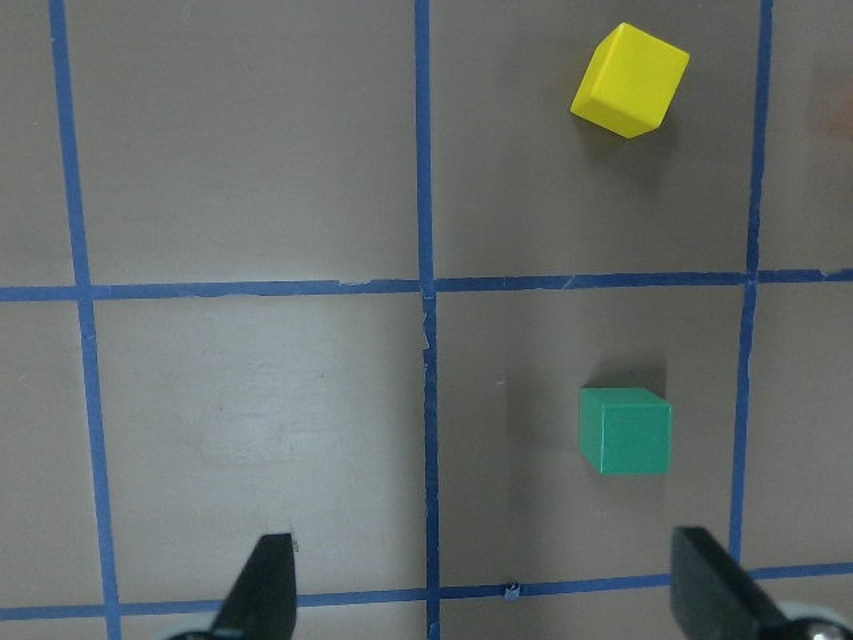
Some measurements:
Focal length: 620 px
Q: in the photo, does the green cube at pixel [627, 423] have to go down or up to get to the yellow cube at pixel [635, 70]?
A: Up
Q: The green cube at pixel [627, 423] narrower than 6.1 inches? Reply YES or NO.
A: YES
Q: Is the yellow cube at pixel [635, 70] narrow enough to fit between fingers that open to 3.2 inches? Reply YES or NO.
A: YES
